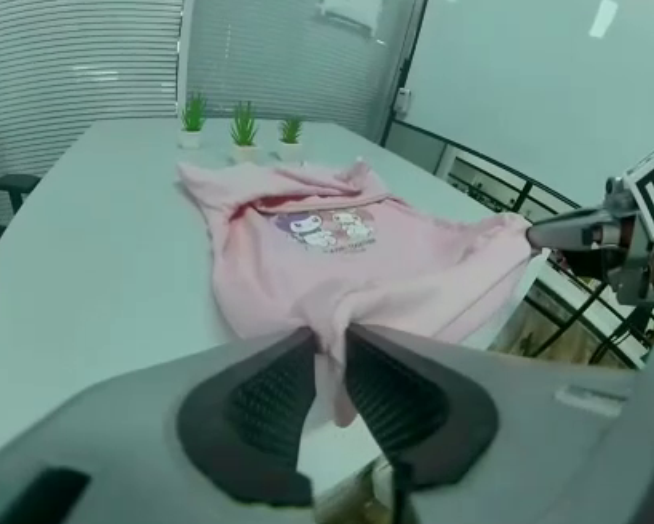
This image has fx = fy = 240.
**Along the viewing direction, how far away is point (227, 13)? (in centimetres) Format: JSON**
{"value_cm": 54.0}

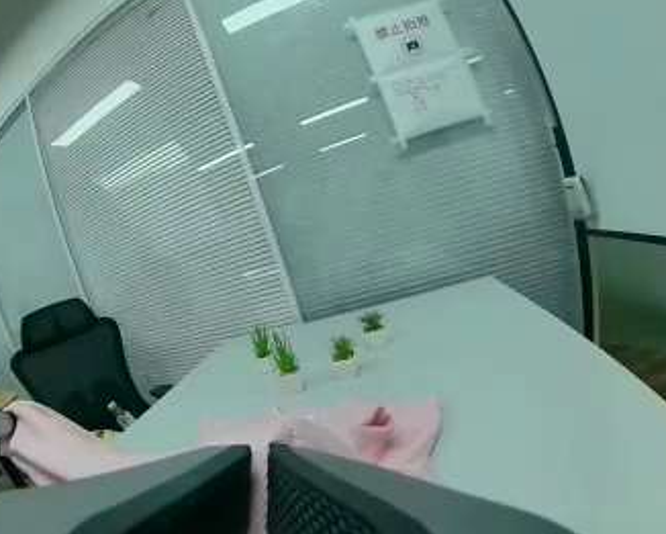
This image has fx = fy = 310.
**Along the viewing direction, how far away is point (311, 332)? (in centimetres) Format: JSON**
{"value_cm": 98.3}

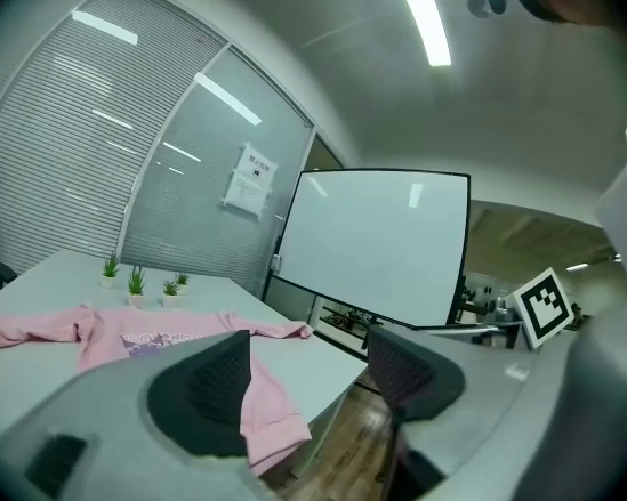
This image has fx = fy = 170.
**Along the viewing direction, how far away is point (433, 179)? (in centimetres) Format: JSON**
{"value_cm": 87.1}

